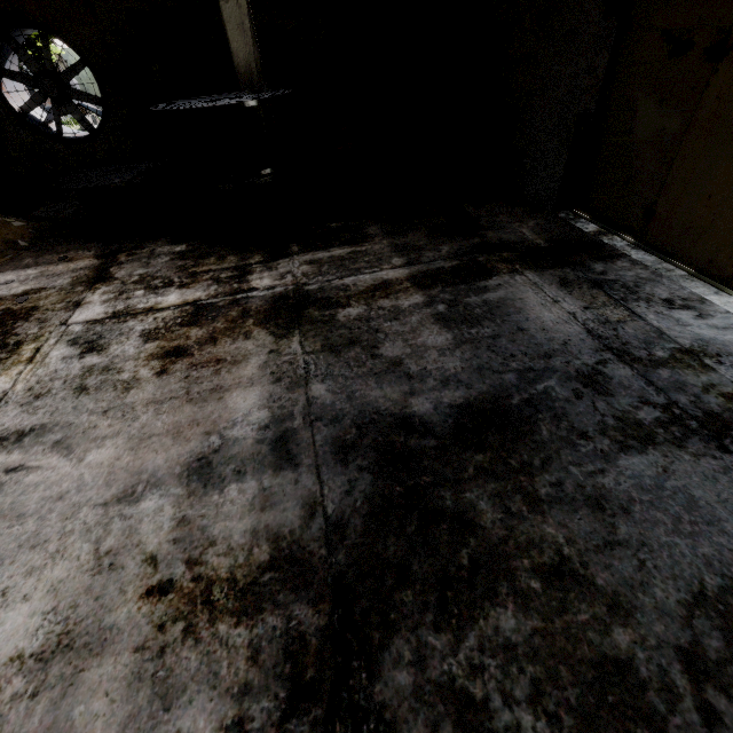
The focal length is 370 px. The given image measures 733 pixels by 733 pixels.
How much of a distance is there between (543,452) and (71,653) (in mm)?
2975

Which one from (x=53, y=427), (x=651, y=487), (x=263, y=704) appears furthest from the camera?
(x=53, y=427)

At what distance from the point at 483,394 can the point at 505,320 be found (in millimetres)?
1119

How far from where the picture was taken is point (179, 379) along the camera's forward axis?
3.47 metres

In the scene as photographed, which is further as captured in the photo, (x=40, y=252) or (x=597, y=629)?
(x=40, y=252)

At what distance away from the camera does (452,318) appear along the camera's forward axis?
384 centimetres

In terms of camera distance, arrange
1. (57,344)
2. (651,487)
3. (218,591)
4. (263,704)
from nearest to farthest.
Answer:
(263,704), (218,591), (651,487), (57,344)

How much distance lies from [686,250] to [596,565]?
3990 mm

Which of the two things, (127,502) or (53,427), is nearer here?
(127,502)

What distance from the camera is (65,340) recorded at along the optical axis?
4.13 m

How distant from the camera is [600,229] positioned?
5.15 meters

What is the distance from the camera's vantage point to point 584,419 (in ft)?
8.99

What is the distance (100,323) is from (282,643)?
417cm

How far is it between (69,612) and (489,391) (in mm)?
3086

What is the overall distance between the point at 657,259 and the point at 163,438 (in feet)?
18.6

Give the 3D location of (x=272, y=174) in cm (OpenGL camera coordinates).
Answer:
(-141, 287, -549)

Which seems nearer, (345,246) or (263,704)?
(263,704)

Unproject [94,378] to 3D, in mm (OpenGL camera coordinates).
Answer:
(-2660, -118, -3584)

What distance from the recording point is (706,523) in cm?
212

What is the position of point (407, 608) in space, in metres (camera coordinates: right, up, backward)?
(0.21, -1.27, -1.93)

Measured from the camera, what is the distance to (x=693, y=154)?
3879 millimetres

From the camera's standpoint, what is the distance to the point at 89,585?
214 cm

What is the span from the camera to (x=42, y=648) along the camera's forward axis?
1.93 meters
